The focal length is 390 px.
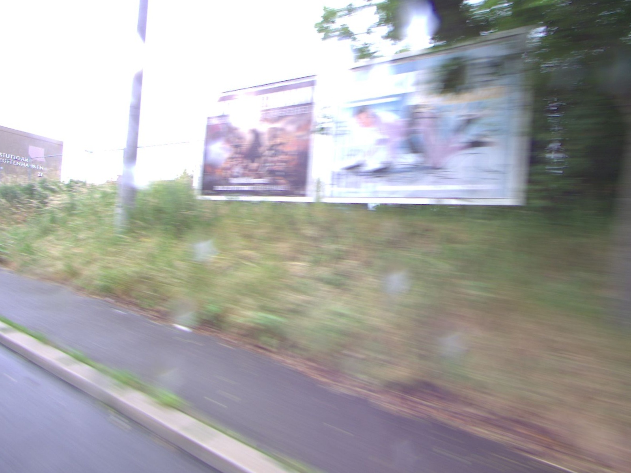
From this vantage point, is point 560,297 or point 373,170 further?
point 373,170

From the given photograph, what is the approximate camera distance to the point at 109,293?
22.0 feet

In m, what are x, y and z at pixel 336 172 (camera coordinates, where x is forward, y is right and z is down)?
(8.27, 0.46, -1.31)

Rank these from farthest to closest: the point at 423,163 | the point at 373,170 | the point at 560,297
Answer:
the point at 373,170 > the point at 423,163 > the point at 560,297

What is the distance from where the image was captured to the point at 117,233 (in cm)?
817

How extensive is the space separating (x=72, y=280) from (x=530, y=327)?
752 centimetres

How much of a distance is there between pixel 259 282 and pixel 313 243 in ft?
4.87

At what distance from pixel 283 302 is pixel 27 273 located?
5.91 metres

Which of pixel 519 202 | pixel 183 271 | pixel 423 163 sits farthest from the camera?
pixel 423 163

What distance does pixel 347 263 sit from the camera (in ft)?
20.1

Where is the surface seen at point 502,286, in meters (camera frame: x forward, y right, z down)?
(4.96, 2.41, 0.62)

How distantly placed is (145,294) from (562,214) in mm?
6818

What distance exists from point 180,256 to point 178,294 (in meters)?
0.84

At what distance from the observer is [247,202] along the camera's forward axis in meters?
9.47

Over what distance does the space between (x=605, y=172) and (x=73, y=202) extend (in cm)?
1204

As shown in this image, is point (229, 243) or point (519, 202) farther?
point (229, 243)

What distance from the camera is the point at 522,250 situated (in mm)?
5579

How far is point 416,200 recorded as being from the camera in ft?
24.0

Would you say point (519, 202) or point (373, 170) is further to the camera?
point (373, 170)

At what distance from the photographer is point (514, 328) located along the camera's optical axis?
432cm

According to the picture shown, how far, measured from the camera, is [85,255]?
7.77 m

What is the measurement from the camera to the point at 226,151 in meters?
10.2

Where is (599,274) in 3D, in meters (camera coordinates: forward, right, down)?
(5.07, 3.74, 0.49)
